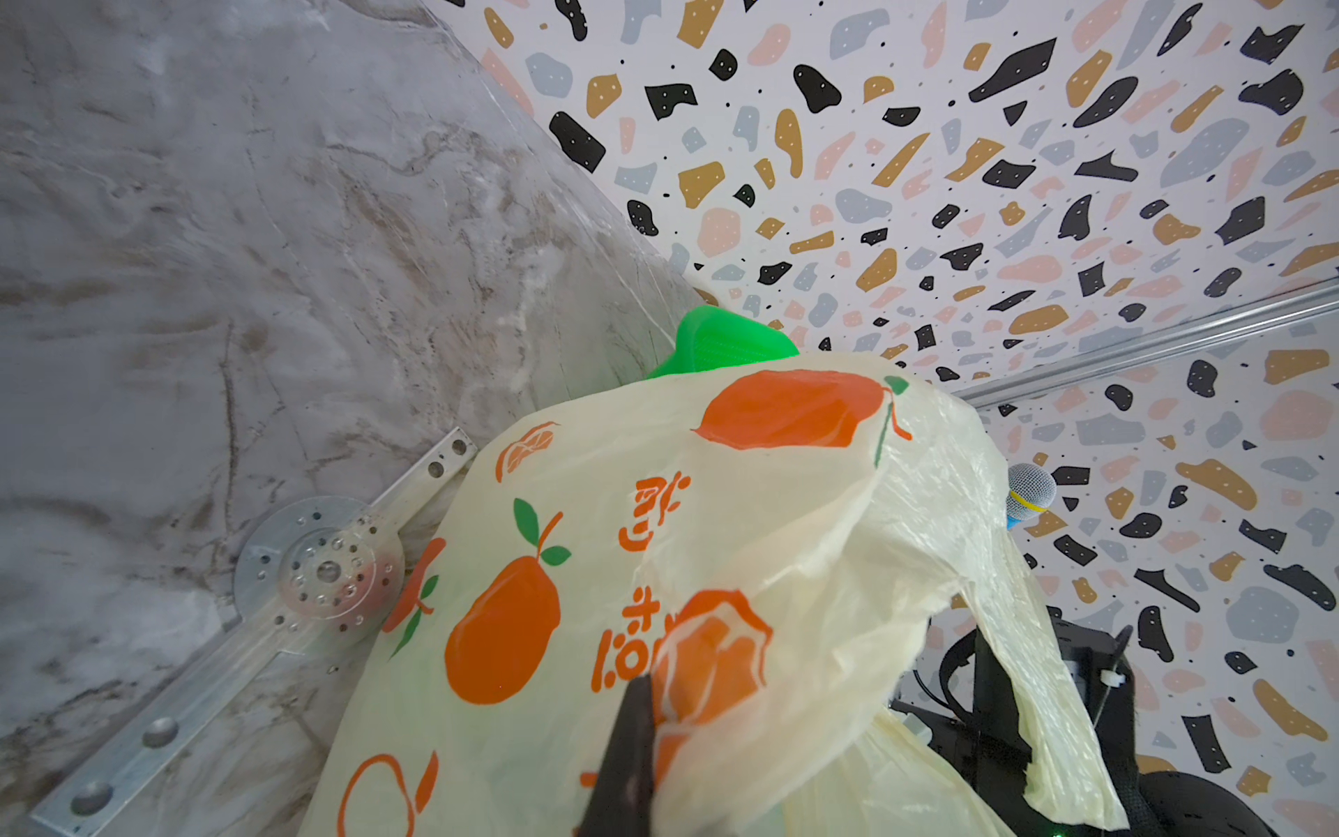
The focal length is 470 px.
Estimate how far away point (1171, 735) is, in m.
0.553
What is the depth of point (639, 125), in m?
0.444
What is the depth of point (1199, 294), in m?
0.588
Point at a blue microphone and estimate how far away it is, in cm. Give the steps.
Pixel: (1029, 501)
Edges: (1029, 519), (1034, 464)
Size in the image = √((1034 − 1029)² + (519 − 464)²) = 55 px
Actual size ≈ 5.4 cm
Depth = focal length × actual size / size in the image = 470 × 5.4 / 55 = 46.1 cm
